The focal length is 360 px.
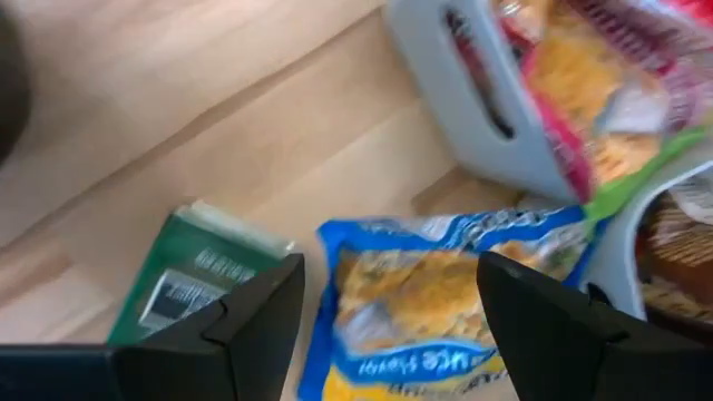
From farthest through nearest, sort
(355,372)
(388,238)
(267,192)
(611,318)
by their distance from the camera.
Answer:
(267,192)
(355,372)
(388,238)
(611,318)

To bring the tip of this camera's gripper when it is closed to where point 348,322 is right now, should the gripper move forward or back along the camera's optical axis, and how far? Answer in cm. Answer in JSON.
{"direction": "forward", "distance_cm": 3.5}

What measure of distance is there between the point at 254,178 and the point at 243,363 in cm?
12.4

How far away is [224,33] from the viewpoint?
0.17m

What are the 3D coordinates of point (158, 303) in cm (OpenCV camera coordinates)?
(-8.0, 4.0, 14.3)

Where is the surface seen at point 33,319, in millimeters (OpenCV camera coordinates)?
(-144, 51, 158)

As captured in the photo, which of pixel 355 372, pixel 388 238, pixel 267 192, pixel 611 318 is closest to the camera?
pixel 611 318

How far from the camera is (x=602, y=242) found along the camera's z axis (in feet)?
0.48

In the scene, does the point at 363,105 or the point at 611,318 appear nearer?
the point at 611,318

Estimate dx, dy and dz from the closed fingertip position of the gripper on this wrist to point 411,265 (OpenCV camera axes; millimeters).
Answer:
(9, 3, 22)

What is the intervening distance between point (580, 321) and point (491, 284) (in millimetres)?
32

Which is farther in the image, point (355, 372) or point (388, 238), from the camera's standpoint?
point (355, 372)

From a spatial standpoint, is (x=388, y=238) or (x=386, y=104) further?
(x=386, y=104)

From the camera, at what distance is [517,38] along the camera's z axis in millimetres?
125

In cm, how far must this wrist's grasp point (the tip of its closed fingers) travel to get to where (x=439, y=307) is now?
4.1

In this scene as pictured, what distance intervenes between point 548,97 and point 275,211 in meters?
0.13

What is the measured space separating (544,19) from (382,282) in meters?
0.11

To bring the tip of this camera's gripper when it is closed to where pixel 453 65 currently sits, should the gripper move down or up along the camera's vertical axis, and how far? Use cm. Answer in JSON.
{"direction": "up", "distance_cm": 7.6}

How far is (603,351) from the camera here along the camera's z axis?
0.192 feet

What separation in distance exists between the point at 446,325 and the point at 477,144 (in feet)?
0.27

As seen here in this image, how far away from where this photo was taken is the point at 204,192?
0.17 meters

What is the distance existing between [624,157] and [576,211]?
27mm

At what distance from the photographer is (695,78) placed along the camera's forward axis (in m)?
0.14

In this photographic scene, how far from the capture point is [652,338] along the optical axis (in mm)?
58

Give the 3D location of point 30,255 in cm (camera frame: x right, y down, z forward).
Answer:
(-14.3, 2.2, 15.6)

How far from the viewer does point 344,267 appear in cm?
13.5

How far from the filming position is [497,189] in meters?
0.21
